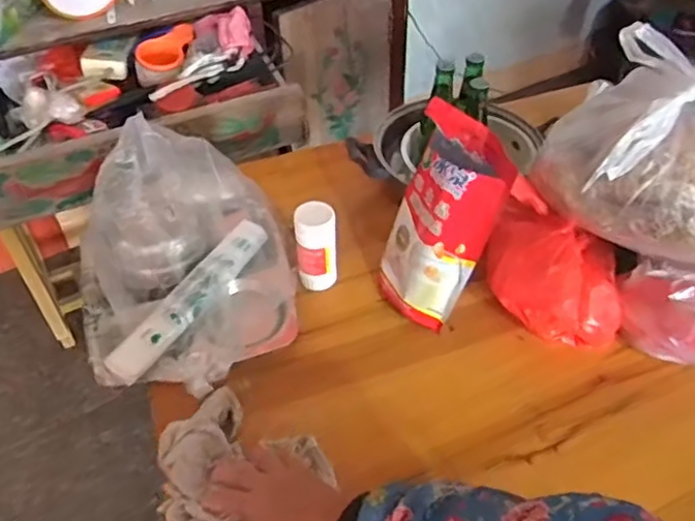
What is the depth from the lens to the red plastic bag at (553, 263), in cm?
81.1
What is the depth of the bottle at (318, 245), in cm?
83.7
